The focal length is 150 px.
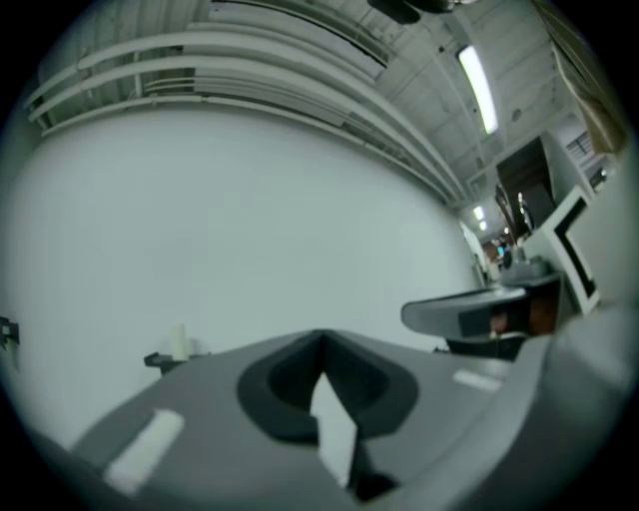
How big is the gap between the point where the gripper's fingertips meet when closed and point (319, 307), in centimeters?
46.6

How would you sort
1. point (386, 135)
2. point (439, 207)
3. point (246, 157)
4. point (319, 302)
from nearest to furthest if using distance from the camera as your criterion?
point (319, 302) → point (246, 157) → point (386, 135) → point (439, 207)

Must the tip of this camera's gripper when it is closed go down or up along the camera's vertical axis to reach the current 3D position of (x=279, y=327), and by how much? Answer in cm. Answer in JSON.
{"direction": "down", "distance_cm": 18.1}

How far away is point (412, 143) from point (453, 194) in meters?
1.781

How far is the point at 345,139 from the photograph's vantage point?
4.083 ft

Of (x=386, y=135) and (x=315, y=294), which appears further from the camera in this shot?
(x=386, y=135)

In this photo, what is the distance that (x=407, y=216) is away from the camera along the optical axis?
1238mm

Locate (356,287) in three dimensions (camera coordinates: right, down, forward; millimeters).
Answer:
(165, 141, 671)

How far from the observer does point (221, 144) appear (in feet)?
1.900

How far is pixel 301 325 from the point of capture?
0.497m

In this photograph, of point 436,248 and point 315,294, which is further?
point 436,248

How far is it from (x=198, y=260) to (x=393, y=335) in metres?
0.910

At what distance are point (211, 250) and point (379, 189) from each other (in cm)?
123.5

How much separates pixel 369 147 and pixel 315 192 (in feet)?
3.129

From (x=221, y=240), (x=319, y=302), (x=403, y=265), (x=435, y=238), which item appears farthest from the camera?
(x=435, y=238)

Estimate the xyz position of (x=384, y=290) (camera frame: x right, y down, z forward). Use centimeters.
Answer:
(34.0, 18.0, 75.4)

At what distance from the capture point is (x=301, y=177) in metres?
0.748

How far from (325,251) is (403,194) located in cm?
129.8

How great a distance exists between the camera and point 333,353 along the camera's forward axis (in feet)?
0.294

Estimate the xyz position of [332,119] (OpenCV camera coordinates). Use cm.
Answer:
(10.3, -118.5, 101.9)

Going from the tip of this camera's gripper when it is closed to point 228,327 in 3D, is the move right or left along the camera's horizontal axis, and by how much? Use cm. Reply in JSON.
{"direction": "left", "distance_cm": 28.8}

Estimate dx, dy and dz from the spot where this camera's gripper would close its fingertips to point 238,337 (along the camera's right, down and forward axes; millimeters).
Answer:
(-260, 193, 282)

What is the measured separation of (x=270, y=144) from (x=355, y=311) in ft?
3.325

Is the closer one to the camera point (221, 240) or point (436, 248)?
point (221, 240)

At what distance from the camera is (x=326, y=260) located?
0.643 metres

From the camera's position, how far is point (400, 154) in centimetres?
145.8

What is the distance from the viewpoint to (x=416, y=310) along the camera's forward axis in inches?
4.21
